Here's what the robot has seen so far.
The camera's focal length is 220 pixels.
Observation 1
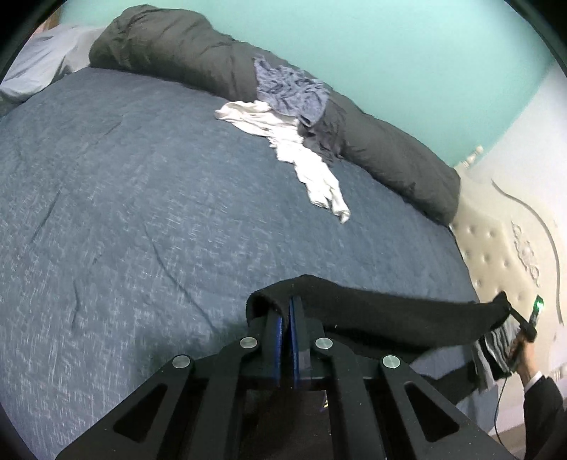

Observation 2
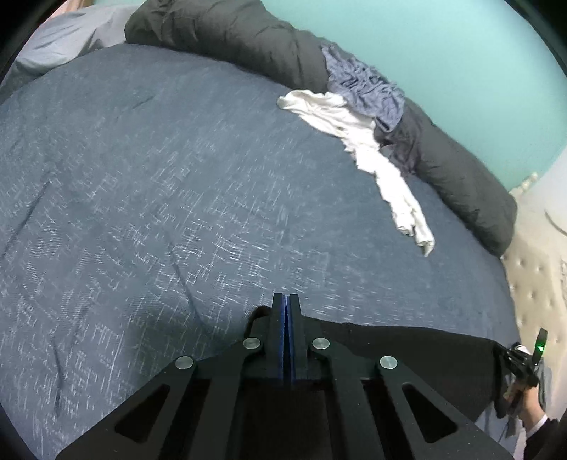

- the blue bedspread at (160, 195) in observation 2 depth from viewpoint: 177 mm
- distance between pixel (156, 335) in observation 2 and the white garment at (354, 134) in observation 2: 496 mm
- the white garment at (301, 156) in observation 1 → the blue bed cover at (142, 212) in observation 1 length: 424 mm
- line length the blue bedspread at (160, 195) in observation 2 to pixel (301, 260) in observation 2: 150 mm
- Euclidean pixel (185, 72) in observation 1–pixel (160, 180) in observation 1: 438 mm
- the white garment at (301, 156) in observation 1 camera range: 551 mm
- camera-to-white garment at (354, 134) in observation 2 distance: 430 mm
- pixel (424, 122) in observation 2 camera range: 502 mm
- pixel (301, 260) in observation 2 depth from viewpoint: 212 mm
